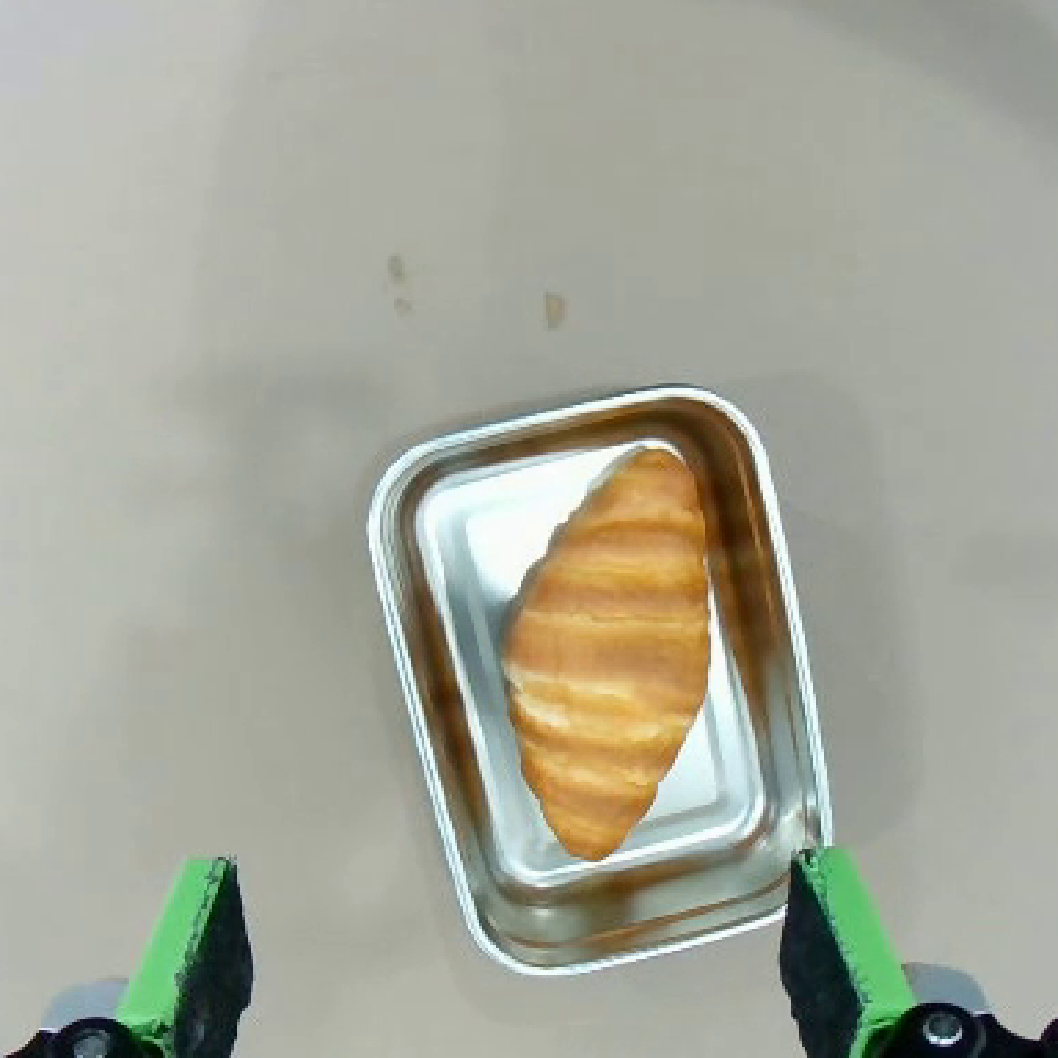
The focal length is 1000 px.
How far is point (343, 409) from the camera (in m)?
0.35
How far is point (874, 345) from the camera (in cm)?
34.7
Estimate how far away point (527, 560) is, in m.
0.36
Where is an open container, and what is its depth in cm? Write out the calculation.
Pixel: (737, 874)
Edge pixels: (547, 412), (669, 952)
Size in the image = √((669 - 547)² + (952 - 412)²) = 554 px
Real size ≈ 20.4 cm
Distance from the camera = focal length · real size / size in the image = 1000 · 20.4 / 554 = 36.8 cm
